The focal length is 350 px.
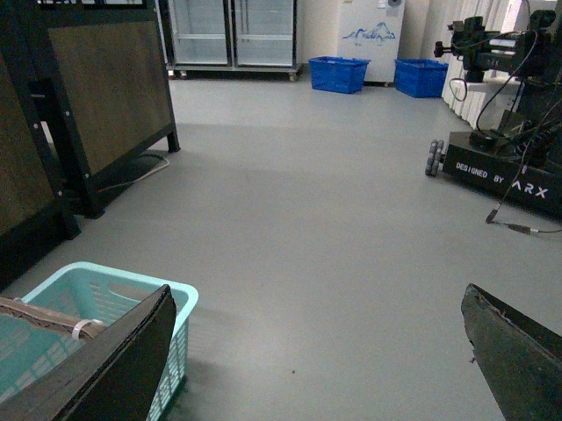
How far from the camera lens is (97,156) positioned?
1.165m

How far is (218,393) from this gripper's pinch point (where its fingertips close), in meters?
0.652

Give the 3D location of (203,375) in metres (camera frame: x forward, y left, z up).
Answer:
(0.687, 0.154, -0.319)

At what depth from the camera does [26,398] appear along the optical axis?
6.2 cm

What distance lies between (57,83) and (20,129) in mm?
185

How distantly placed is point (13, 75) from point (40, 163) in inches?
8.88

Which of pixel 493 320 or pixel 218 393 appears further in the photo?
pixel 218 393

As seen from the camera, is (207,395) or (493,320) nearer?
(493,320)

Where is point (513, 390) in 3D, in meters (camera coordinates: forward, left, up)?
(0.080, -0.054, -0.041)

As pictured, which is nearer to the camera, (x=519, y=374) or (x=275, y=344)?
(x=519, y=374)

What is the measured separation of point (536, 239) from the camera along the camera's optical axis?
3.585ft

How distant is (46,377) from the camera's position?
6.4 cm

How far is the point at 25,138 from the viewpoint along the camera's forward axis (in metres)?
0.909

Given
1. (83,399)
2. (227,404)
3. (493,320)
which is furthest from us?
(227,404)

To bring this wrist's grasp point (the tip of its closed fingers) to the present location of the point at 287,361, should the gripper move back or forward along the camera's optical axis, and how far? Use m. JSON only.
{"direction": "forward", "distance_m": 0.619}

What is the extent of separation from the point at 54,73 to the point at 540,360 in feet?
4.020

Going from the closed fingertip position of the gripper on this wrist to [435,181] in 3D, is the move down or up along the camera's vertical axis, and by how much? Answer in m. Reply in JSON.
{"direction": "up", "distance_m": 0.165}

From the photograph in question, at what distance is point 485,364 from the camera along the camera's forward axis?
8.9 centimetres

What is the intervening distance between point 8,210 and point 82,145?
1.014ft

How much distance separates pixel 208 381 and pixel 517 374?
69.2 centimetres

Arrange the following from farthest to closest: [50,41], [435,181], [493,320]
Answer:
[435,181] > [50,41] > [493,320]

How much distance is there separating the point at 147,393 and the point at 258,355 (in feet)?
2.283

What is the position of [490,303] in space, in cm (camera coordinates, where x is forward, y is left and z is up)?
(8.9, -5.3, -2.3)

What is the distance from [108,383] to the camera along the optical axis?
6.9 centimetres

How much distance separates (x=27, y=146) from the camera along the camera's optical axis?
0.916m

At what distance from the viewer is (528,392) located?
7.6cm

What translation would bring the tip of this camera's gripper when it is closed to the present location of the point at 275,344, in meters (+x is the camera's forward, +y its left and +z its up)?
(0.656, 0.021, -0.258)
